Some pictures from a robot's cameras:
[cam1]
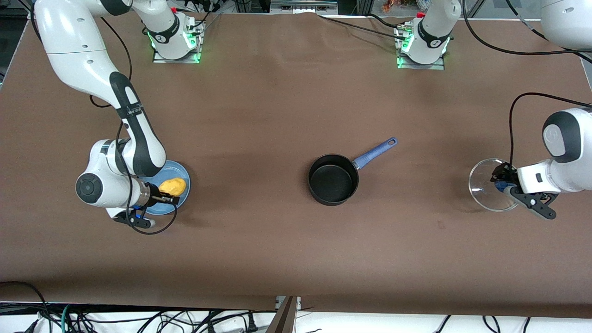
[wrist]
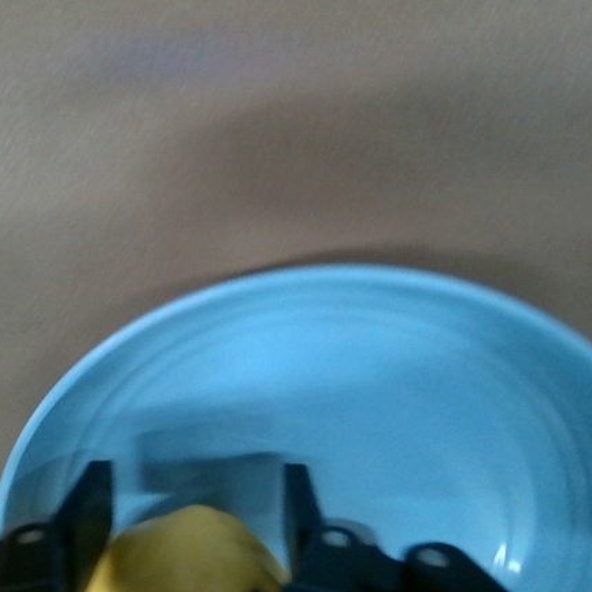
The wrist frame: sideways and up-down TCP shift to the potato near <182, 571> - Left 0.3 centimeters, down 0.8 centimeters.
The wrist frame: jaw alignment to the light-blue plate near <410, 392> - Right 6.2 centimeters, up 3.3 centimeters.
